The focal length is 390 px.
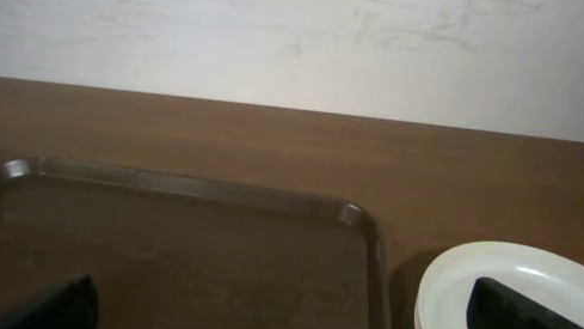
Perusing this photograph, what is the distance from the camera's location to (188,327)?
0.275m

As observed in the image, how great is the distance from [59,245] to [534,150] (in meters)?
0.608

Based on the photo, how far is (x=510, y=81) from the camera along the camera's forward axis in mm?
573

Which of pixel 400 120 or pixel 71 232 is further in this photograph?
pixel 400 120

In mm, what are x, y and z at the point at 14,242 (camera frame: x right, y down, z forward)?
(-243, 68, 332)

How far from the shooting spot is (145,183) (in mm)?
414

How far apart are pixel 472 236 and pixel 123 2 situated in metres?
0.575

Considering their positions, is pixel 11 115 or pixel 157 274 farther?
pixel 11 115

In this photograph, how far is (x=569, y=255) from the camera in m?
0.378

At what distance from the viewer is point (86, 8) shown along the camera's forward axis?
23.26 inches

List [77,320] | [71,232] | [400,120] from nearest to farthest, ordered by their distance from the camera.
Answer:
[77,320], [71,232], [400,120]

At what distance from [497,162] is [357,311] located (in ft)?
1.125

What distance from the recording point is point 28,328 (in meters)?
0.070

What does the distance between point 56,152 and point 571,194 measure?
0.626 metres

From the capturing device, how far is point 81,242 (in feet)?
1.110

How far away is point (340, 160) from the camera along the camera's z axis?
500 mm

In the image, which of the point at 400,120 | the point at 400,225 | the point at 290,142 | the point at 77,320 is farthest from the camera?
the point at 400,120

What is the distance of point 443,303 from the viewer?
0.297m

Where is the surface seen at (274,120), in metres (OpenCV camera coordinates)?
(-0.028, -0.068, 0.590)

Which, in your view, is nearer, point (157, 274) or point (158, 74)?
point (157, 274)

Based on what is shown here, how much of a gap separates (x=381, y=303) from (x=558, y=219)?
0.860ft

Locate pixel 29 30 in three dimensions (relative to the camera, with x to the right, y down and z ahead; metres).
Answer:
(-0.437, -0.222, 0.620)

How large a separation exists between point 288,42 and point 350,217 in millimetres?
312
